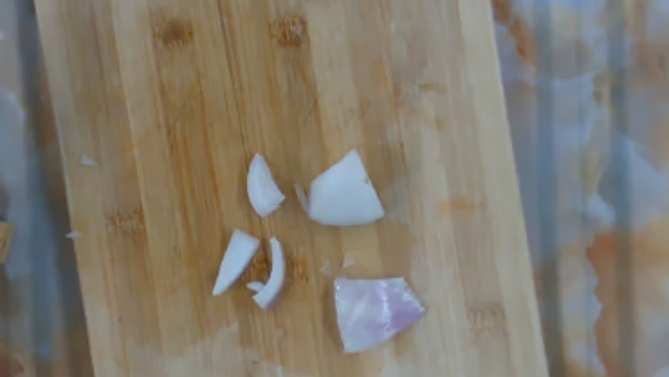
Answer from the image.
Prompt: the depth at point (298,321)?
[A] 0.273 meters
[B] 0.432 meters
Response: B

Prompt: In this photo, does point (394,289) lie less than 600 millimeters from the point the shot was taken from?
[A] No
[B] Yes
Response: B

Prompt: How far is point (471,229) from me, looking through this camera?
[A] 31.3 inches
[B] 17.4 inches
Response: B

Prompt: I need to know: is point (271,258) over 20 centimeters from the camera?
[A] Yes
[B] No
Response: A

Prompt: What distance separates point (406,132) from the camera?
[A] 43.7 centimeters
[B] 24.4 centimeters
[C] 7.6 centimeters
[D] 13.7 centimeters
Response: A

